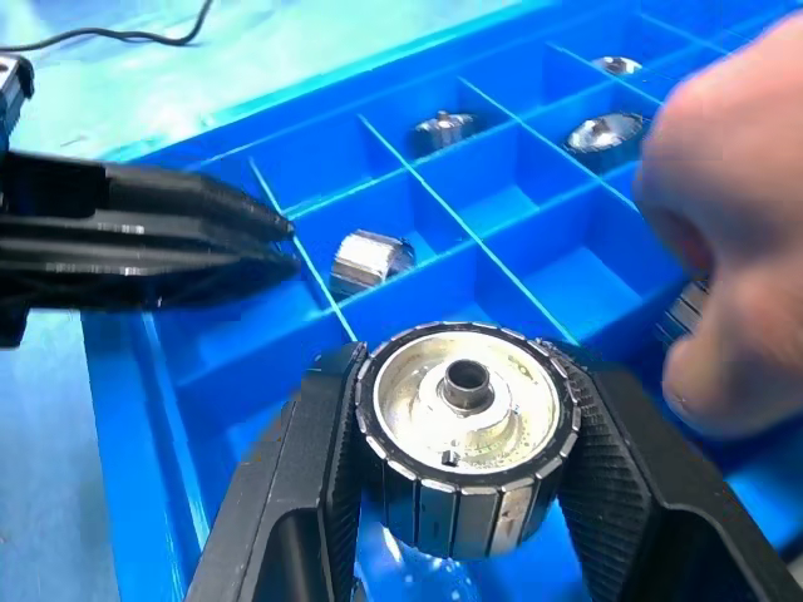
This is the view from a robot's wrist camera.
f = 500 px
Q1. I'd like to know the width of the ribbed metal roller at (469, 413). I need it in centimetres.
A1. 3 centimeters.

Q2. camera to the ribbed metal roller at (469, 413) distance pls
I need it in centimetres.
A2. 8 centimeters.

